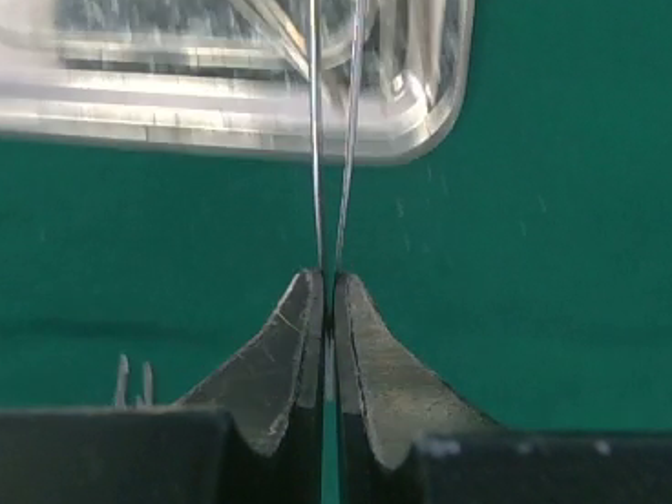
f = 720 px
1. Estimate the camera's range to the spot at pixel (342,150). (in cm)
About 29 cm.
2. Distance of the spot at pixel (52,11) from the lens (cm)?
About 29 cm.
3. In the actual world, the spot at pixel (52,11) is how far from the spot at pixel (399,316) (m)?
About 0.19 m.
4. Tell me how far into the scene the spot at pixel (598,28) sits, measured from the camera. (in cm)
About 26 cm.
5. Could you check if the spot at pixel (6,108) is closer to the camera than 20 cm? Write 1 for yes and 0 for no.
0
